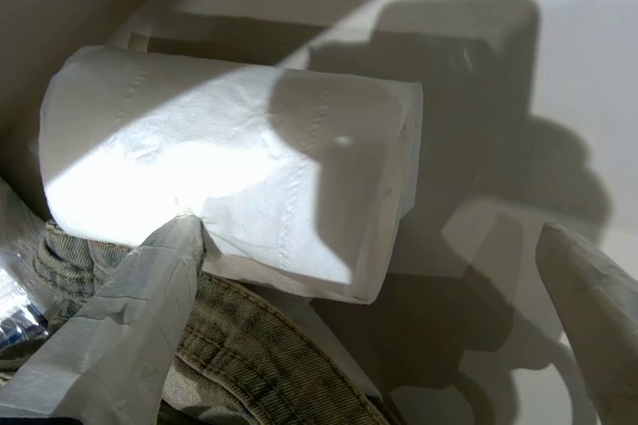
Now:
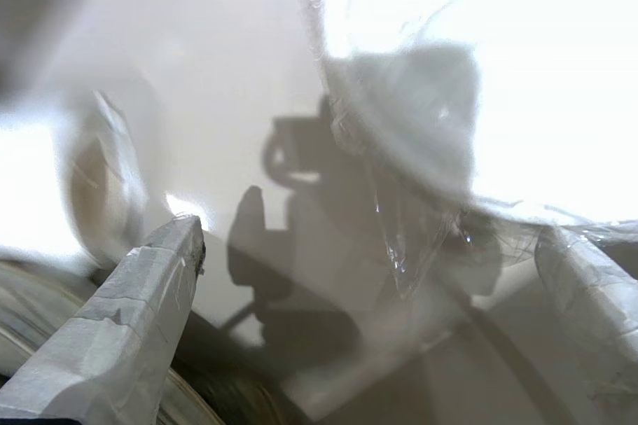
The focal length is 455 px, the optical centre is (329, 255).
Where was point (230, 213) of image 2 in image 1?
hidden
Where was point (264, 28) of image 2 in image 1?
out of view
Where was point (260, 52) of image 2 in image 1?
out of view
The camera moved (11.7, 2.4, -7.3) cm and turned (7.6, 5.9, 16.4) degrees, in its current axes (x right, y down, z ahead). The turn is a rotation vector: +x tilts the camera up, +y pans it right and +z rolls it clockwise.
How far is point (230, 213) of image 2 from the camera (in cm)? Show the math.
Match in image 1: hidden, so can't triangulate
Estimated depth: about 23.2 cm
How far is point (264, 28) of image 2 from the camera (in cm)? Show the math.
Match in image 1: out of view, so can't triangulate
Estimated depth: about 18.8 cm
